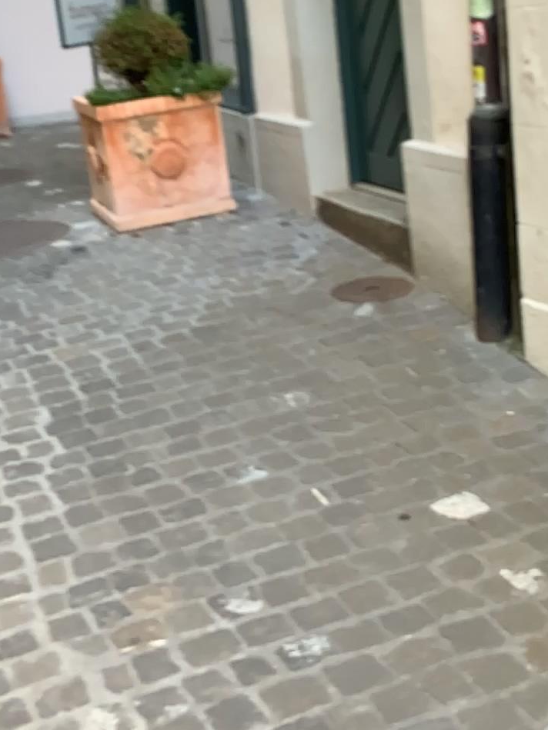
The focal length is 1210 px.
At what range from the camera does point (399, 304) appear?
13.0ft

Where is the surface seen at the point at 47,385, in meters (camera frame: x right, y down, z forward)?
(-0.68, 0.06, 3.63)

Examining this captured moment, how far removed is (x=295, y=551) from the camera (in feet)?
8.68

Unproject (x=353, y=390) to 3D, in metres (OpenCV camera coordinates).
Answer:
(0.22, 0.07, 3.41)

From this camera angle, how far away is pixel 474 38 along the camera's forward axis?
3443mm

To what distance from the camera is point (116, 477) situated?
304 centimetres

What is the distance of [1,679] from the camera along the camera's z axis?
7.54ft

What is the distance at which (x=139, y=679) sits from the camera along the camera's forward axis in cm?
227

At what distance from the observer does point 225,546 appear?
2693 mm

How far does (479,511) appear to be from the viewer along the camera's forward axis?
8.95ft

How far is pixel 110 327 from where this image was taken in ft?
13.3

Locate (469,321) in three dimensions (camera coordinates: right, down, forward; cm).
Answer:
(60, -14, 375)
